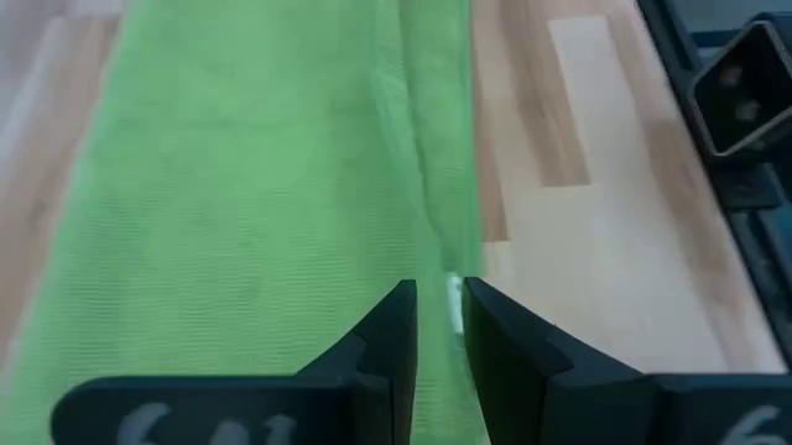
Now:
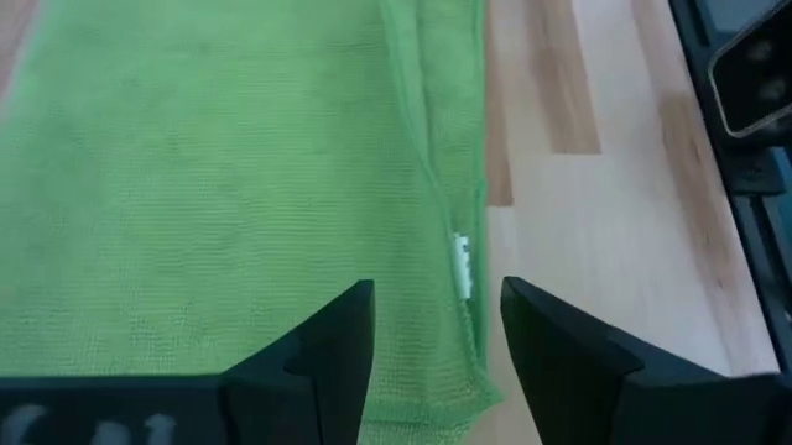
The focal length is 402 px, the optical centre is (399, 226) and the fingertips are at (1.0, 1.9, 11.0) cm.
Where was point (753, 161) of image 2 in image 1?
[743, 177]
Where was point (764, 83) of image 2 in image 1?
[739, 105]
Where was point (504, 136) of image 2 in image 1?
[495, 175]
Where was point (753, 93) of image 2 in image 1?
[730, 116]
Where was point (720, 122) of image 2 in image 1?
[706, 144]
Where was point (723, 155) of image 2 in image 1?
[715, 173]
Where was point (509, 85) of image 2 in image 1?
[497, 126]
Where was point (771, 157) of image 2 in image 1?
[763, 172]
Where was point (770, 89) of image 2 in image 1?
[744, 111]
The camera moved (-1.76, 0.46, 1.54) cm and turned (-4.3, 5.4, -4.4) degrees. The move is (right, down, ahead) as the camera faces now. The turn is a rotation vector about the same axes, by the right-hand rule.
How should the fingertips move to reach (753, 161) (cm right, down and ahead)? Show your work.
Match in image 1: (743, 177)
Lens distortion: small
With the camera's turn undone = (743, 177) rotated by (4.3, -5.4, 4.4) degrees = (688, 174)
Shift in x = 688 - 753 = -65 px
Pixels from centre = 688 - 399 = 289 px
Depth = (focal length * move right - pixels from centre * move ahead) / shift = (402 * (-1.76) - 289 * 1.54) / (-65) = (-707.52 - 445.06) / (-65) = -1152.58 / (-65) = 17.7 cm
Right of the camera ~ 15.8 cm
Down from the camera ~ -2.9 cm
From the fingertips = (right, down, depth) - fingertips = (15.8, -2.9, 17.7) - (1.0, 1.9, 11.0) = (14.8, -4.8, 6.7) cm
Would the fingertips close on that exact spot? no
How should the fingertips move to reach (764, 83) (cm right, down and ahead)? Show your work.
Match in image 1: (739, 105)
Lens distortion: small
With the camera's turn undone = (739, 105) rotated by (4.3, -5.4, 4.4) degrees = (694, 105)
Shift in x = 694 - 764 = -70 px
Pixels from centre = 694 - 399 = 295 px
Depth = (focal length * move right - pixels from centre * move ahead) / shift = (402 * (-1.76) - 295 * 1.54) / (-70) = (-707.52 - 454.3) / (-70) = -1161.82 / (-70) = 16.6 cm
Right of the camera ~ 15.3 cm
Down from the camera ~ -6.0 cm
From the fingertips = (right, down, depth) - fingertips = (15.3, -6.0, 16.6) - (1.0, 1.9, 11.0) = (14.3, -7.9, 5.6) cm
Would the fingertips close on that exact spot? no
